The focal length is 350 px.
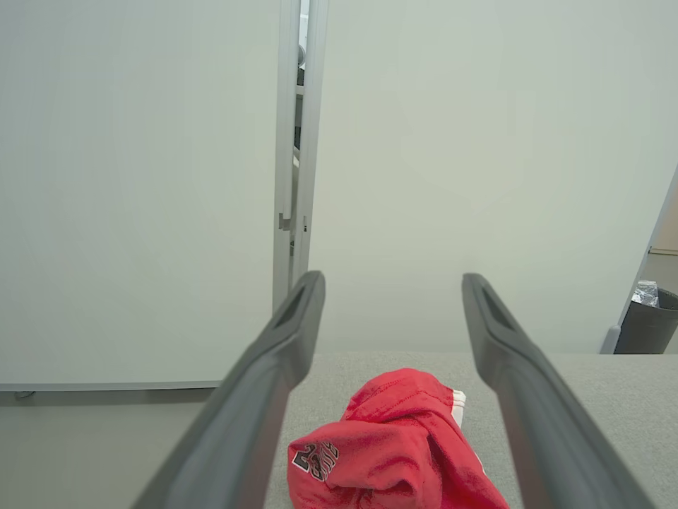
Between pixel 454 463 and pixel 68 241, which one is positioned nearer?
pixel 454 463

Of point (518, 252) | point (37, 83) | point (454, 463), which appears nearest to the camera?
point (454, 463)

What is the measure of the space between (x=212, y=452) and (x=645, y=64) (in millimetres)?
1123

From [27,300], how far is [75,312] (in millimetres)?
91

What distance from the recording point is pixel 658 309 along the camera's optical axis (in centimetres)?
94.2

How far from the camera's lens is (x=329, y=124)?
28.01 inches

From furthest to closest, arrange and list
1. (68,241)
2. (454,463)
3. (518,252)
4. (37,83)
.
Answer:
1. (518,252)
2. (68,241)
3. (37,83)
4. (454,463)

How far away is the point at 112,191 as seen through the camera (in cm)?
71.2

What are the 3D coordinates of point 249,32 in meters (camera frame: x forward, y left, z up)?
(0.648, 0.163, 0.408)

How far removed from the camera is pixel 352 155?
0.733 metres

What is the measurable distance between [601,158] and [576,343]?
1.805ft

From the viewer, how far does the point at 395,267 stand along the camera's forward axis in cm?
82.7

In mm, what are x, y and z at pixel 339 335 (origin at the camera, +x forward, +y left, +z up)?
(869, -3, -202)

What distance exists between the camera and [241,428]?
6.9cm

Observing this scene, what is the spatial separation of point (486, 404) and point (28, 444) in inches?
36.57

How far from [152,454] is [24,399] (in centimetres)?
39.5

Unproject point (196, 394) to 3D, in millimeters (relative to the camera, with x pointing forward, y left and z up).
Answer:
(931, 363, -361)

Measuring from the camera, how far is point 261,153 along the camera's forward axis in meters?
0.720

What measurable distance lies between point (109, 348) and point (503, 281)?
3.111 feet

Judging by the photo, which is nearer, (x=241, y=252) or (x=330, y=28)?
(x=330, y=28)

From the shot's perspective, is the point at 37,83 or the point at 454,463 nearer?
the point at 454,463

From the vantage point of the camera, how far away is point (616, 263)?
2.941ft

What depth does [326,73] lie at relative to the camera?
0.680 meters
